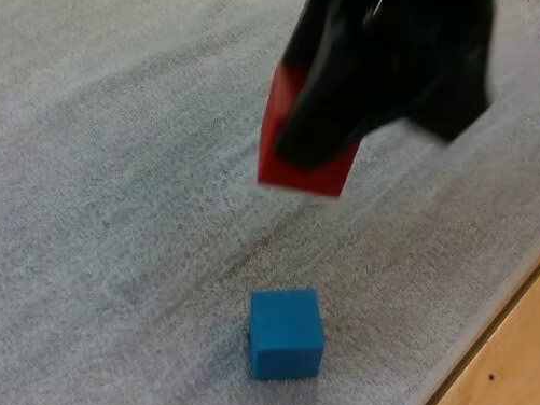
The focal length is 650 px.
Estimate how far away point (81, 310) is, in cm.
43.7
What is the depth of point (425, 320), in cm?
44.9
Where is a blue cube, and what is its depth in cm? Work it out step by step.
Position in the image: (287, 335)
Endpoints: (251, 335), (323, 332)
Size in the image = √((323 − 251)² + (335 − 332)²) = 72 px
Physical size ≈ 4.2 cm
Distance from the camera = focal length × physical size ÷ size in the image = 650 × 4.2 ÷ 72 = 37.9 cm
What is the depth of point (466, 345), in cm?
44.1
